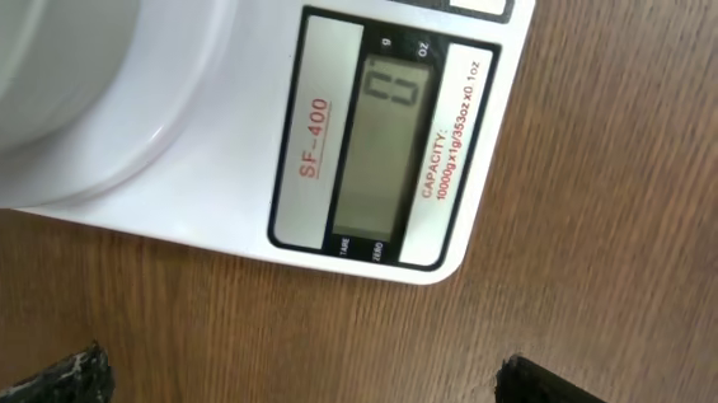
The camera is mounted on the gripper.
> Considering the gripper fingers open to 0.03 m, is the display too wide to fit between them? Reply YES or NO.
NO
> The display is where the scale at pixel 284,139 has to end up. Which way does it move, left or right?
right
